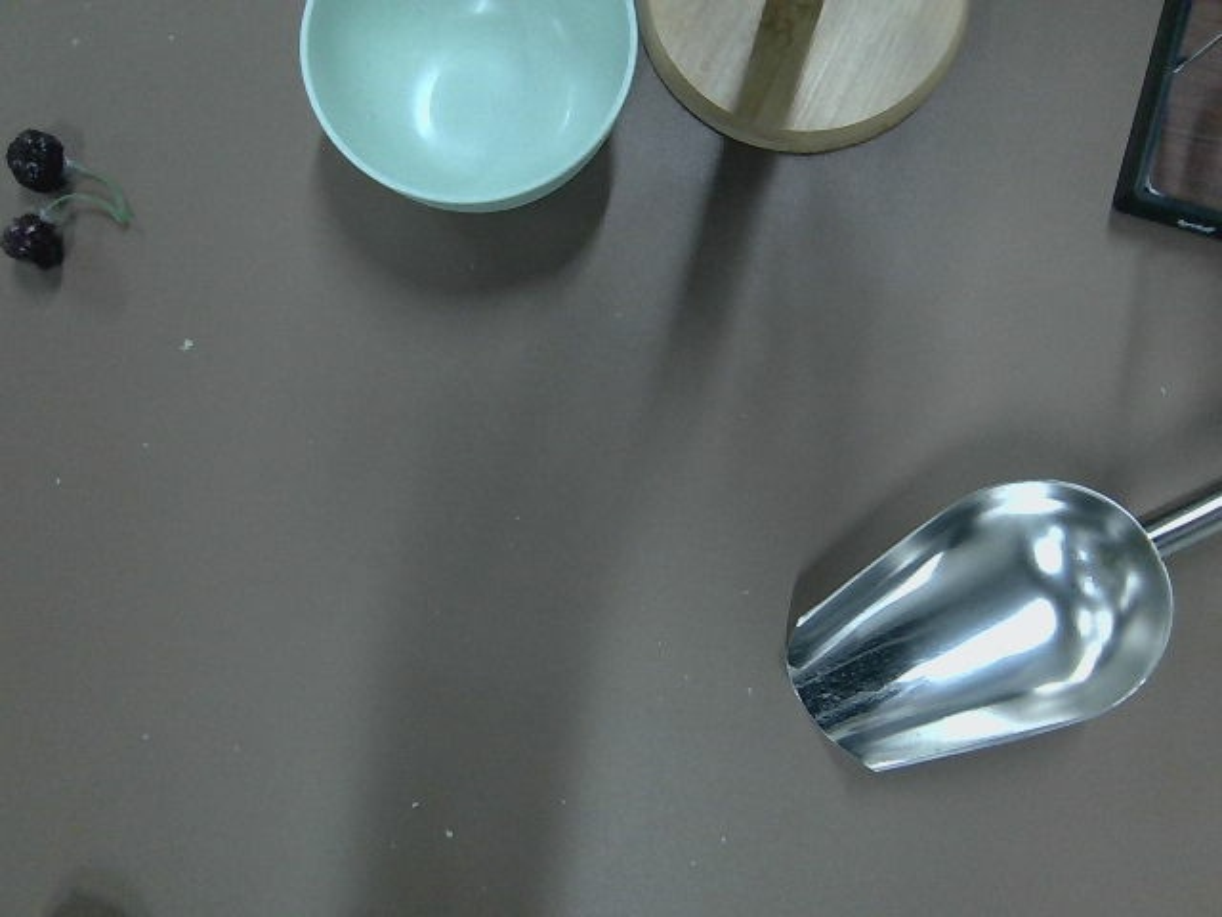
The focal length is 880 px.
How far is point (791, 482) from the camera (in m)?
0.389
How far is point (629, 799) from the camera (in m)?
0.381
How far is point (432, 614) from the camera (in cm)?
38.9
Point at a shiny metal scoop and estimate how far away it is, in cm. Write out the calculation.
Pixel: (1016, 616)
Endpoints: (789, 666), (1165, 572)
Span in pixels = sqrt((1165 - 789)^2 + (666 - 572)^2) = 388 px
Real span ≈ 14.9 cm
Distance = focal length * real span / span in pixels = 880 * 14.9 / 388 = 33.8 cm
